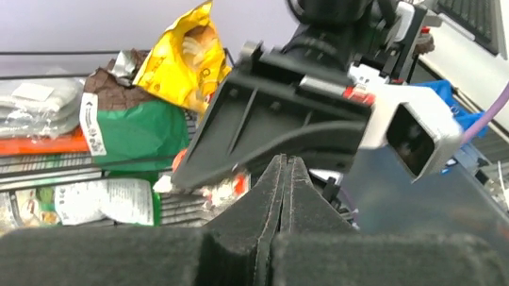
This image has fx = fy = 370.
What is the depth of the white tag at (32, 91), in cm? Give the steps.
Actual span ≈ 4.4 cm
Edges: (17, 88), (49, 95)
Span in the image = √((49 - 17)² + (95 - 88)²) = 33 px
Distance from the camera = focal length × actual span / span in the image = 370 × 4.4 / 33 = 49.3 cm
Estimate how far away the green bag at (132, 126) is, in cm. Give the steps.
Actual span ≈ 16.7 cm
Edges: (95, 72), (161, 169)
Span in the image = √((161 - 95)² + (169 - 72)²) = 117 px
Distance from the camera = focal length × actual span / span in the image = 370 × 16.7 / 117 = 52.8 cm
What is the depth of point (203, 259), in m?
0.038
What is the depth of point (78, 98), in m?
0.552
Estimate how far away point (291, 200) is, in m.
0.097
